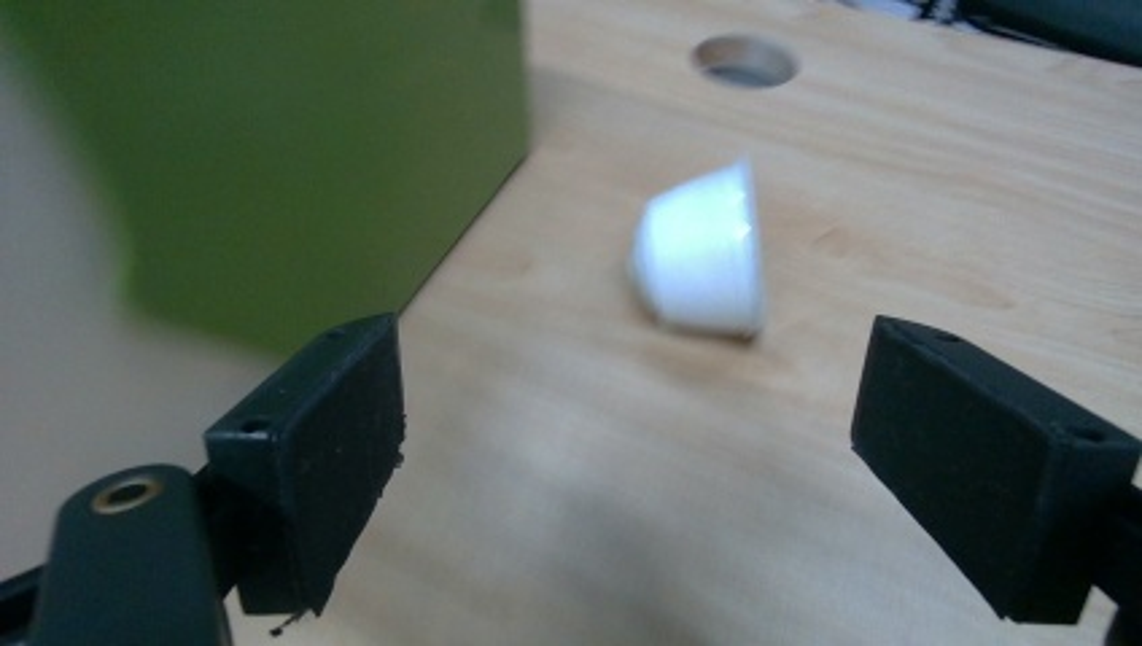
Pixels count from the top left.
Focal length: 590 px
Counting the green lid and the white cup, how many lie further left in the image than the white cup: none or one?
One.

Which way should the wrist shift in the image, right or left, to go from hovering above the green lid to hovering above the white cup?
Right.

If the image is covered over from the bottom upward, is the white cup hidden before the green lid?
Yes.

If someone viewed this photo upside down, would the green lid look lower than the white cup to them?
Yes.

